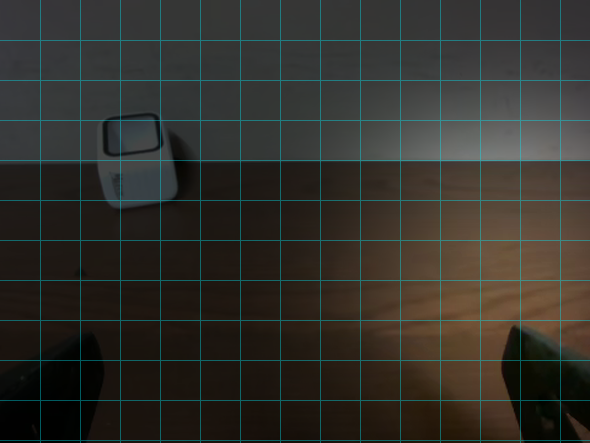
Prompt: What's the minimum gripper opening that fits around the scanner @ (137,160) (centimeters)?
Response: 8.7

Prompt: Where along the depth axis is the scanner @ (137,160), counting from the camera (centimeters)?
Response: 47.0

